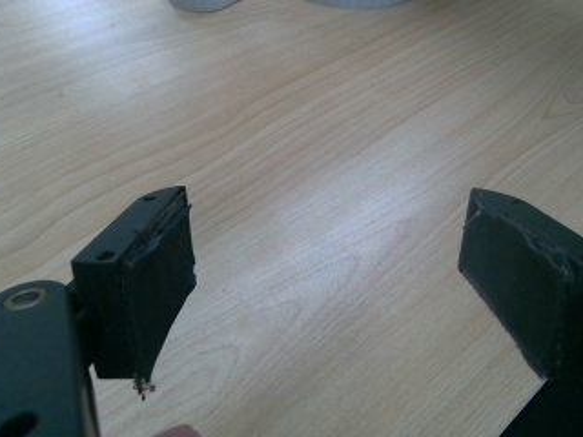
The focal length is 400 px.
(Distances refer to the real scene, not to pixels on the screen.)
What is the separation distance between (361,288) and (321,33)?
0.699 ft

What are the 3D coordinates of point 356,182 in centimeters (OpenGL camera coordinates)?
(3.9, 2.1, -23.5)

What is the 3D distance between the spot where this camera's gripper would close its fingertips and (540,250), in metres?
0.053

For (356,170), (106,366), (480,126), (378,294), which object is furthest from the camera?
(480,126)

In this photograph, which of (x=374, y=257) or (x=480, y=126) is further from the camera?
(x=480, y=126)

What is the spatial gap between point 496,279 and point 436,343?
0.354 feet

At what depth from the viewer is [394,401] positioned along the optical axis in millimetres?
173

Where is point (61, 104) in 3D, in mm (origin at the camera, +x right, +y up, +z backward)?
(-150, 74, -261)

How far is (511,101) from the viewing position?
0.278 metres

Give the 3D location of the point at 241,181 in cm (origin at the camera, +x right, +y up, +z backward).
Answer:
(-2.9, 2.2, -23.3)

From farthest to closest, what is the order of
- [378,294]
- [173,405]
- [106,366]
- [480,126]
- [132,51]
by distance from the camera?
[132,51] → [480,126] → [378,294] → [173,405] → [106,366]

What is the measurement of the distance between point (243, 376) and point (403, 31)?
0.934 ft

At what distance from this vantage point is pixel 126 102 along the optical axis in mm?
264

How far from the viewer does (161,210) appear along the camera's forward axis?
0.092 m

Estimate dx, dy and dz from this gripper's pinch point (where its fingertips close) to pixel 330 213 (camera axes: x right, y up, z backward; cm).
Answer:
(1.4, -0.2, -11.5)

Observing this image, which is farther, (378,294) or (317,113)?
(317,113)

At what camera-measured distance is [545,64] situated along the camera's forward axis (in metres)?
0.301

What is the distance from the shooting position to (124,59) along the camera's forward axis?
28.7 centimetres

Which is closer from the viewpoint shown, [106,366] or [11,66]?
[106,366]

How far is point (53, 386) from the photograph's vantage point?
0.054 m

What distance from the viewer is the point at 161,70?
281mm

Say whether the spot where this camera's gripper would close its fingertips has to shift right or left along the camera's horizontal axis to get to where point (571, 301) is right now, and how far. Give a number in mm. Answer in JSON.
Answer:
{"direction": "right", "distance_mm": 43}

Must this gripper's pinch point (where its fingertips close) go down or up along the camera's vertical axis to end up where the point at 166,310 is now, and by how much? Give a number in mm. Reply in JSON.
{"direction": "down", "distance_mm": 26}

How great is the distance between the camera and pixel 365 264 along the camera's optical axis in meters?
0.207

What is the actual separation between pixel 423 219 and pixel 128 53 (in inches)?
9.38

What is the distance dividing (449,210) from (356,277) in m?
0.072

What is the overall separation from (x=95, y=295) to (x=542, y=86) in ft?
1.078
